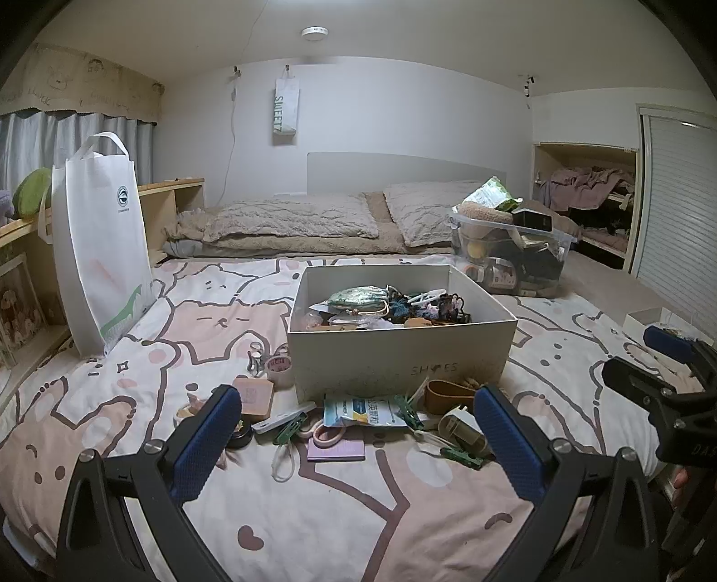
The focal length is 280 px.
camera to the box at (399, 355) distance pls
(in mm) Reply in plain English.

As far as I can tell, the box at (399, 355) is 334 mm from the camera.

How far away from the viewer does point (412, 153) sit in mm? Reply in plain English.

The distance from the camera to point (412, 153) is 1347 mm.

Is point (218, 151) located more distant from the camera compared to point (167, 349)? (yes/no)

yes

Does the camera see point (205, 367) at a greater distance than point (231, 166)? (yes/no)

no

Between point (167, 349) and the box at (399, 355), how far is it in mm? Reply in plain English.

As the crow flies, the box at (399, 355) to point (167, 349) is 421 mm.

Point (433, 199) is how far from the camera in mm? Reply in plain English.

The distance from the camera to point (433, 199) comes out to 1165 mm.

